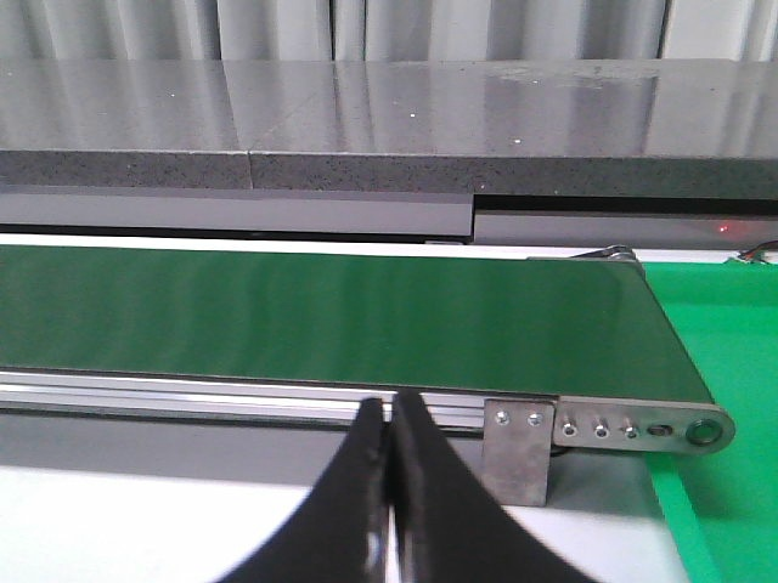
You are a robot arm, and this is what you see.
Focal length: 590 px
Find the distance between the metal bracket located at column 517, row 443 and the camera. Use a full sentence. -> In this image, the depth of the metal bracket located at column 517, row 443 is roughly 0.292 m.
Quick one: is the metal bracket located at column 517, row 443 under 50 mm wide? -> yes
